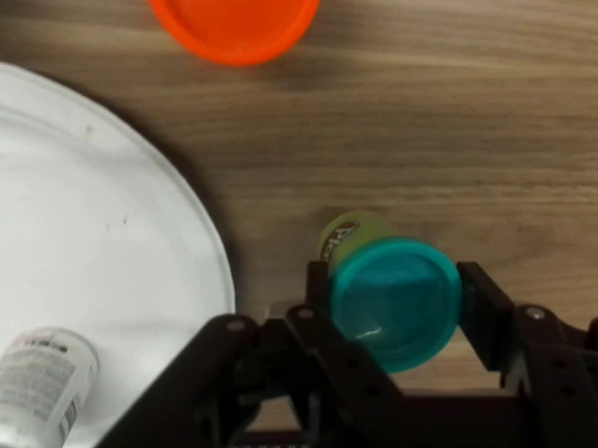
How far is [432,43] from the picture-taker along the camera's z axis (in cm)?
19.3

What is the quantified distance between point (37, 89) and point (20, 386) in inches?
4.83

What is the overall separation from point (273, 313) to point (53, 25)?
0.528 feet

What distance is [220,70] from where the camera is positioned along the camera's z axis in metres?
0.193

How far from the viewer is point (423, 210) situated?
22.7 centimetres

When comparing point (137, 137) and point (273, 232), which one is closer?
point (137, 137)

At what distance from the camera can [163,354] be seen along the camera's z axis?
0.807ft

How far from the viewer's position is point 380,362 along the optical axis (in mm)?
166

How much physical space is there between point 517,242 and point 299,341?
17.3cm

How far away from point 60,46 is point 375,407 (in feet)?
0.598

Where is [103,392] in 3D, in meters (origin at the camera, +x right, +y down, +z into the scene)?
(-0.108, 0.093, 0.255)

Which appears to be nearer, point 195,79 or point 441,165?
point 195,79

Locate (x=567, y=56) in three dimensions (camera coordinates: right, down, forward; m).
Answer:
(0.118, -0.074, 0.199)

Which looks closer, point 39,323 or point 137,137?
point 137,137

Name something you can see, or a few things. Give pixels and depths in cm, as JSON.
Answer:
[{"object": "white bottle", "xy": [27, 380], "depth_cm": 20.1}, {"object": "white plate", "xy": [65, 217], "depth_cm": 21.4}]

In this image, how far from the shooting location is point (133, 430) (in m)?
0.084

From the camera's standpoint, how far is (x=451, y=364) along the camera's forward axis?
272mm

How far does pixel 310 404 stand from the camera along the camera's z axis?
10.6 centimetres
